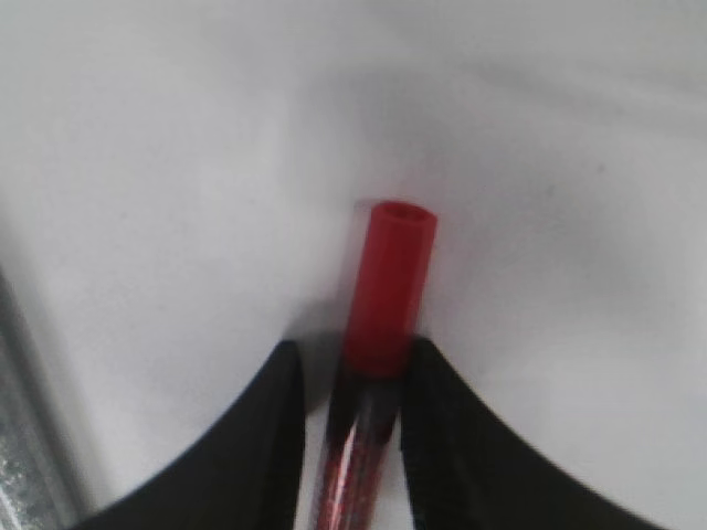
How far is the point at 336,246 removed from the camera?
10.7 cm

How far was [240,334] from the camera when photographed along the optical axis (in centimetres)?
11.5

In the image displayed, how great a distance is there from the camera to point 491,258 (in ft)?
0.354

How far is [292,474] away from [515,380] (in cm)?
5.1

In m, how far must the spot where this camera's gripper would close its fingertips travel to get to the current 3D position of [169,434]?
0.046

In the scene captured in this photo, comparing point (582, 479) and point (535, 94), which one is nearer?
point (535, 94)

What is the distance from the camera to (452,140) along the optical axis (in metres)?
0.099

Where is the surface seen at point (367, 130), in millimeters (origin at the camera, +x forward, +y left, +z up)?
(99, -2, 21)

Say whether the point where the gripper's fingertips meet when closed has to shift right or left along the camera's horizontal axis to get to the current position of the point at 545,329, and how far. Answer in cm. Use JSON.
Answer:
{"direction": "right", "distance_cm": 4.0}

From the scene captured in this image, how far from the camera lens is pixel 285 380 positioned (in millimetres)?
98

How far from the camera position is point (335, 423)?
0.111 m

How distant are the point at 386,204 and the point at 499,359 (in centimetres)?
4.4

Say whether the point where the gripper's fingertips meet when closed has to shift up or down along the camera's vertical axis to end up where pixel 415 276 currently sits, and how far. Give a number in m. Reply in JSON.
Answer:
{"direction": "up", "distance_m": 0.020}

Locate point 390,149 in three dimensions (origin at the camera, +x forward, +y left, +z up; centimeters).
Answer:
(10.0, -0.6, 1.8)

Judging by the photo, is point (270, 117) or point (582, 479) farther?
point (582, 479)

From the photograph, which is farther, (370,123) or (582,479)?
(582,479)

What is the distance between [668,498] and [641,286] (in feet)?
0.190

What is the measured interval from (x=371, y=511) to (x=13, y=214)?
96 millimetres

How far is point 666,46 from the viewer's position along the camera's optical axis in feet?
0.305

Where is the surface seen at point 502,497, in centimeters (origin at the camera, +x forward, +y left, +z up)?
(6.5, -1.7, -3.0)

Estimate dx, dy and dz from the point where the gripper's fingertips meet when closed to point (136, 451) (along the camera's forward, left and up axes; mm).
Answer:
(6, 50, -23)

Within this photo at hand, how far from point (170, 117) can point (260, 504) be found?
67 mm

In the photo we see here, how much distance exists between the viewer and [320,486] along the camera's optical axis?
4.61 inches

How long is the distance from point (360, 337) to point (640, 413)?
0.220 feet

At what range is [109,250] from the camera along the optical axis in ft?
0.358
